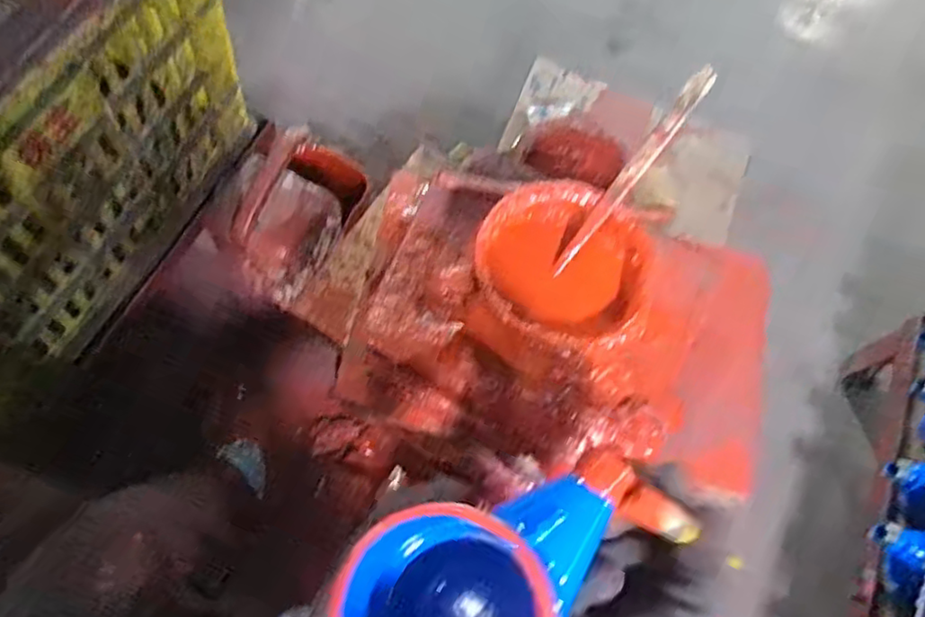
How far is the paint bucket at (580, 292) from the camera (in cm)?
52.8
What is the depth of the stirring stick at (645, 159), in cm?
51.2
